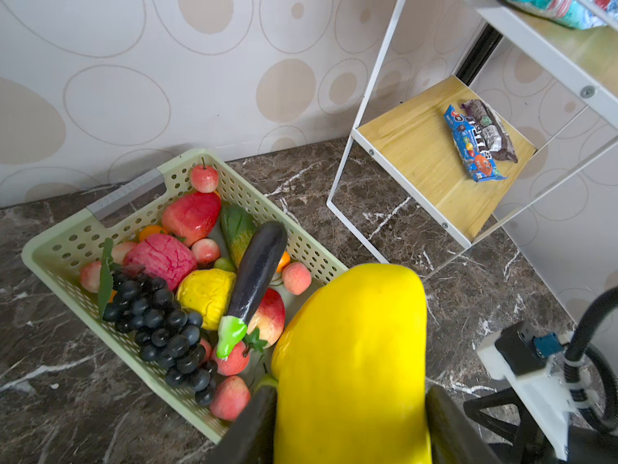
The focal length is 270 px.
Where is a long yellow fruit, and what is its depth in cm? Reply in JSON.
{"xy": [349, 365], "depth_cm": 7.7}
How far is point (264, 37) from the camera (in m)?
0.363
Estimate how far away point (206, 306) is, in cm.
30.1
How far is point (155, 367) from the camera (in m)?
0.268
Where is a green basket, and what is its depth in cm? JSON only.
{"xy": [68, 246], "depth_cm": 28.5}
